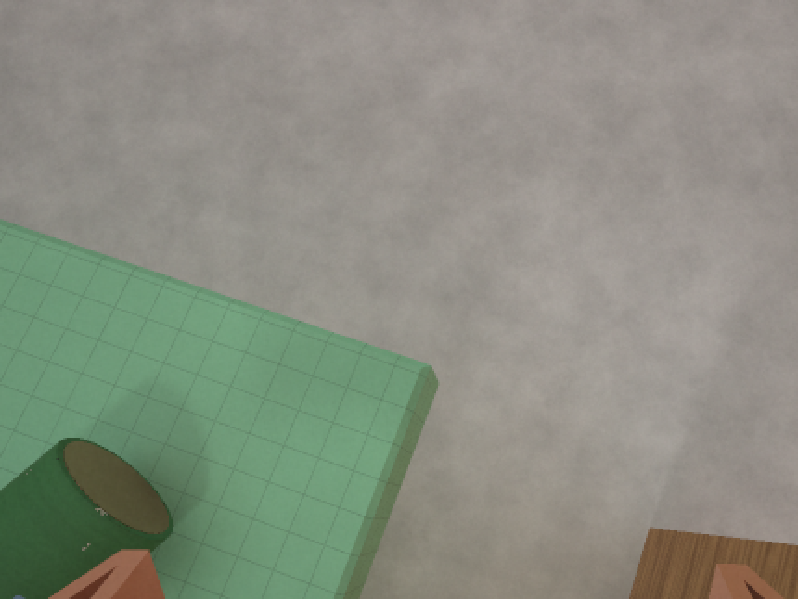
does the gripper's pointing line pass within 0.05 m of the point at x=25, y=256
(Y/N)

N

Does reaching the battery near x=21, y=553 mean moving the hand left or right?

left

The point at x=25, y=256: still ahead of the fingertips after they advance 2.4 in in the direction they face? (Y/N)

Y

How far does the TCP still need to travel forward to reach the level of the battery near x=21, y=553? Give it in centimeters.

2.7 cm

